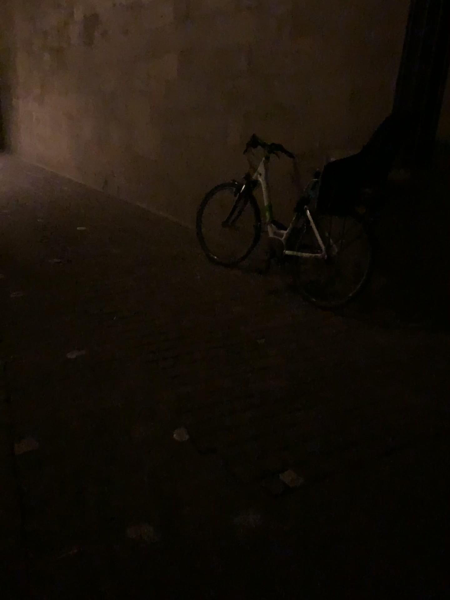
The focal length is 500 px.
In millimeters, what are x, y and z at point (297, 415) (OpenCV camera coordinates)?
(338, 558, 2291)

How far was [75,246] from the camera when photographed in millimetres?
4684

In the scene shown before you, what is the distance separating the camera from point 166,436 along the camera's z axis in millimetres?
2131

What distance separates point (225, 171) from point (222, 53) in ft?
3.54

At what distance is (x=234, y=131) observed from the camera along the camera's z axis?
4.73m

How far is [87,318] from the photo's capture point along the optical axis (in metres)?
3.23

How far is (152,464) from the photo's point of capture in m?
1.96

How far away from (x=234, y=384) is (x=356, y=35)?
103 inches

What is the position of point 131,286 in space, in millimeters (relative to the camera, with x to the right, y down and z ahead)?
(-704, -57, 3783)

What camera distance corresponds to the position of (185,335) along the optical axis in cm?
304

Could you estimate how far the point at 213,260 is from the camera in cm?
434

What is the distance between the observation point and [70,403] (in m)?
2.34

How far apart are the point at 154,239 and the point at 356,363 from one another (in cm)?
279

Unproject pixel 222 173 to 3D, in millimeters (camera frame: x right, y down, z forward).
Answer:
(-14, -1190, 4949)

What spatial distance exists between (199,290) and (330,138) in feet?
5.05

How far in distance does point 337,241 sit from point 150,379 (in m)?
1.90

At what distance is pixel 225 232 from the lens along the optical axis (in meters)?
4.43

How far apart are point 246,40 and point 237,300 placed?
2.45 meters
